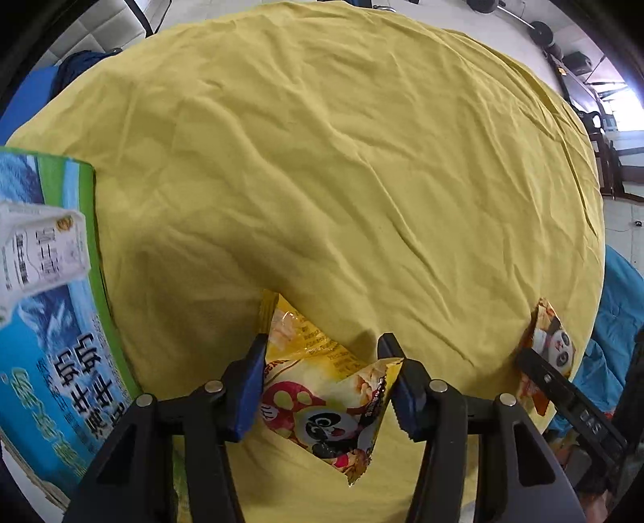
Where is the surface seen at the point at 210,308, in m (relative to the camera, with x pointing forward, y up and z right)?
(0.111, -0.019, -0.055)

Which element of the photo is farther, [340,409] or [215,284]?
[215,284]

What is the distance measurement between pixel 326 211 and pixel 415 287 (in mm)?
61

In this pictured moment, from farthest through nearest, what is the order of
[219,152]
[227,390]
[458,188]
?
[458,188] → [219,152] → [227,390]

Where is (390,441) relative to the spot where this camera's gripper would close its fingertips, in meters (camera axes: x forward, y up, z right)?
(0.013, -0.090, 0.049)

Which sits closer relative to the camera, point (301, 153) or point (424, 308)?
point (301, 153)

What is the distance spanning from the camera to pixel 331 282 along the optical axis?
116mm

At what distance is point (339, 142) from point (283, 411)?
0.388 ft

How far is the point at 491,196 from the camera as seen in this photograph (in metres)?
0.122

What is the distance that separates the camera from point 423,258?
0.122 m

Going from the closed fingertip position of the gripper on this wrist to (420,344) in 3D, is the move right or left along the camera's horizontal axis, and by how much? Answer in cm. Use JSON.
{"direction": "right", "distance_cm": 5.6}

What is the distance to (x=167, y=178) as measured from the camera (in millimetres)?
95

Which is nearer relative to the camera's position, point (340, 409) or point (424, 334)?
point (340, 409)

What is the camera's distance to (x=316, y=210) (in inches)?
4.30

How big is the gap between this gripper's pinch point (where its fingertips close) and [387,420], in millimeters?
80

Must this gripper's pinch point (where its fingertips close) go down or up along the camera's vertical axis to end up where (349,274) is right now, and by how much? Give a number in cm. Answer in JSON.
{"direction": "up", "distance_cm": 3.2}

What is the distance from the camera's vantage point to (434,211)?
0.388 feet

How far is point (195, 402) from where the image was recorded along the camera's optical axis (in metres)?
0.064

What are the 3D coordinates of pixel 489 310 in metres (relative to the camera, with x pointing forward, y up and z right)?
(0.136, -0.028, 0.109)

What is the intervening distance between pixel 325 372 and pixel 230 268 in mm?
62

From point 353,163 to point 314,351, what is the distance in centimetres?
8.5

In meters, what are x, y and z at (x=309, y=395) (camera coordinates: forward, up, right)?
(0.082, -0.046, -0.005)

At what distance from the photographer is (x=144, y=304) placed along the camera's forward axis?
0.343 ft

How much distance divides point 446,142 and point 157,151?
150 millimetres

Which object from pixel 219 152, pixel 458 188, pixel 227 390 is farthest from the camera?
pixel 458 188

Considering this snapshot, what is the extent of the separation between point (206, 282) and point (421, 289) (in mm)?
109

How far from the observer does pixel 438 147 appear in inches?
4.42
